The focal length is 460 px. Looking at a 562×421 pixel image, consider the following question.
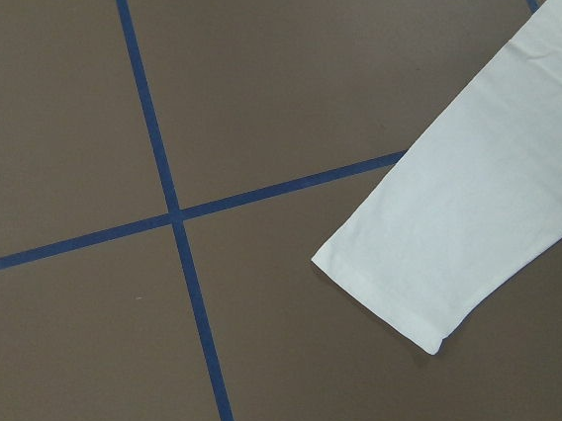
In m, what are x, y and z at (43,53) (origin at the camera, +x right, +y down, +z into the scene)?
(-0.221, -0.145, 0.431)

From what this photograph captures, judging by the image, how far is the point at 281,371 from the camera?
0.381m

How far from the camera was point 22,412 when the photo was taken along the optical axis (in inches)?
14.41

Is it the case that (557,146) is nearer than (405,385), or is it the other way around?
(405,385)

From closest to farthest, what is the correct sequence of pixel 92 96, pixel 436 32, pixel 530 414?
pixel 530 414 → pixel 92 96 → pixel 436 32

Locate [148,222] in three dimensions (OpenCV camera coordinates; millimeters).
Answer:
(-115, 11, 403)

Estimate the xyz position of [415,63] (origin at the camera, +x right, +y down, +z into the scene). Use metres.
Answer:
(0.130, -0.143, 0.447)

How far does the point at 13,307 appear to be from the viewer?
383 millimetres

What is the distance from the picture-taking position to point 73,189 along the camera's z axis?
40.6 cm

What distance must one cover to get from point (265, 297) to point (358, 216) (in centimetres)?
10.9

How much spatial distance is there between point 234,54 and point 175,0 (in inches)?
3.16

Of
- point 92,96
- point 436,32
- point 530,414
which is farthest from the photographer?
point 436,32

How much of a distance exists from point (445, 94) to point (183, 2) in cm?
26.8

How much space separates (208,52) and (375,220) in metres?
0.223

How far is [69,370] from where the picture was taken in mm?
374

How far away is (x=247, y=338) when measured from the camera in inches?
15.19

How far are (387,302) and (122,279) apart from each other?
0.227m

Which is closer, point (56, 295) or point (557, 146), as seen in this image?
point (56, 295)

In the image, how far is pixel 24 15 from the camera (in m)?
0.439

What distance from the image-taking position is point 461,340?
39.3cm

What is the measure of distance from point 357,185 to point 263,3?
20.3cm

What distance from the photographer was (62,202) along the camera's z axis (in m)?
0.403

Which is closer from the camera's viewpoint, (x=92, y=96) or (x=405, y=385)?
(x=405, y=385)
